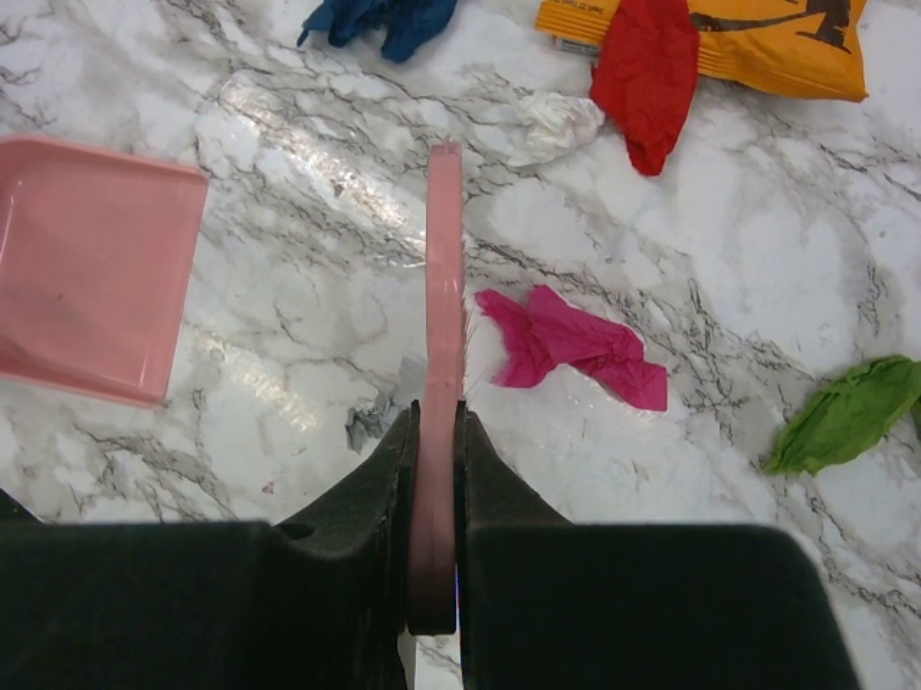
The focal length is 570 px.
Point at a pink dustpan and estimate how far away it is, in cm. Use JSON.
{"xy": [97, 223], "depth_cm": 34.0}
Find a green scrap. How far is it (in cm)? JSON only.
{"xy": [852, 413], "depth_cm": 30.4}
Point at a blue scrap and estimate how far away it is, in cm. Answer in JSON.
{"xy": [413, 22], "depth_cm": 31.2}
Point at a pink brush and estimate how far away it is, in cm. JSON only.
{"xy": [449, 245], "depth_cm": 15.7}
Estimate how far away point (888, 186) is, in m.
0.321
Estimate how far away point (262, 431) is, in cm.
33.8
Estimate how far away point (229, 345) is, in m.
0.338
